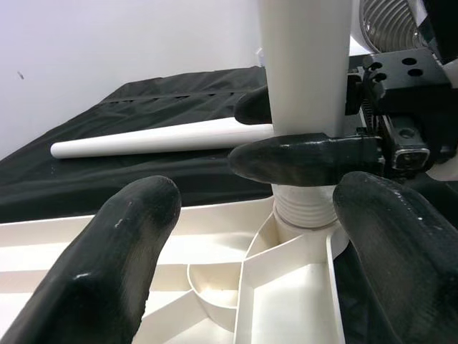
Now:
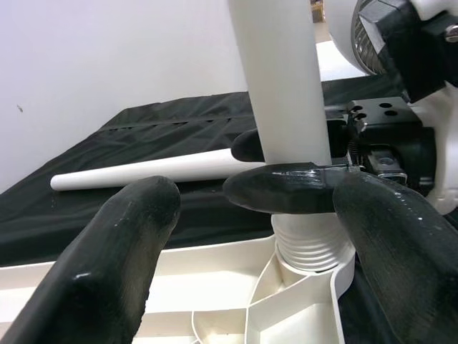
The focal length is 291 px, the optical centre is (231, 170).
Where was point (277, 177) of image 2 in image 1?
moved
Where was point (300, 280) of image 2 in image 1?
[296, 237]
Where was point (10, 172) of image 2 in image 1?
[10, 139]
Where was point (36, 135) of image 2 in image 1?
[37, 104]
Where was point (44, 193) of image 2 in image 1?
[44, 160]
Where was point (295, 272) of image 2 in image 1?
[291, 230]
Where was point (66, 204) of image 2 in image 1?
[66, 170]
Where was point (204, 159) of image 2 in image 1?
[204, 128]
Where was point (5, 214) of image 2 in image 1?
[5, 179]
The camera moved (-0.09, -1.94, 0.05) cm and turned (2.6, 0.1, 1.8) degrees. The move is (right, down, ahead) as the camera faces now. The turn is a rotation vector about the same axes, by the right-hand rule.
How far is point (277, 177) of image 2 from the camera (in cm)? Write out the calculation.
In image 1: it moved, so can't triangulate
Estimated depth ≈ 15.3 cm
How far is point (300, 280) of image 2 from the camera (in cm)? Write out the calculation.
In image 1: (296, 237)
Lens distortion: small
Without the rotation = (296, 237) rotated by (-2.6, -0.1, -1.8) degrees = (299, 249)
Shift in y = 249 - 280 = -31 px
Pixels from centre = 249 - 170 = 79 px
Depth = (focal length × move down - pixels from centre × move ahead) / shift = (291 × (-1.94) - 79 × 0.05) / (-31) = (-564.54 - 3.95) / (-31) = -568.49 / (-31) = 18.3 cm
